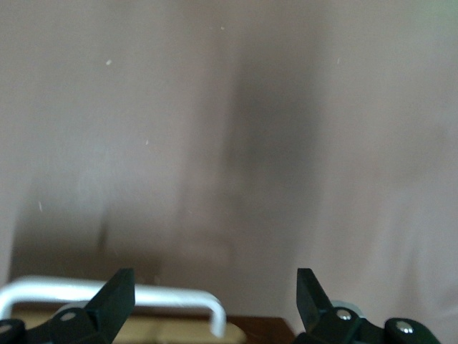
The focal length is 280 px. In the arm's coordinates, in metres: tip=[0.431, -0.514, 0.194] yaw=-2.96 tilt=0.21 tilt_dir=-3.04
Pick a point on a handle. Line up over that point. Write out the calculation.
Handle: at (31, 288)
Where the gripper would land: (190, 207)
Offset right in the picture ≈ -0.128 m
Offset up in the picture ≈ -0.024 m
Picture right, in the arm's axes = (cos(yaw), sin(yaw)) = (cos(-2.96), sin(-2.96)) = (-0.984, -0.181)
Picture up, in the arm's axes = (-sin(yaw), cos(yaw)) = (0.181, -0.984)
Move = offset right × picture right + offset up × picture up = -0.128 × (-0.984, -0.181) + (-0.024) × (0.181, -0.984) = (0.122, 0.047) m
Target = tip + move = (0.431, -0.514) + (0.122, 0.047) = (0.553, -0.467) m
Length of the move = √(0.122² + 0.047²) = 0.131 m
Lined up before the move (within 0.02 m)? 0.131 ≥ 0.02, so no
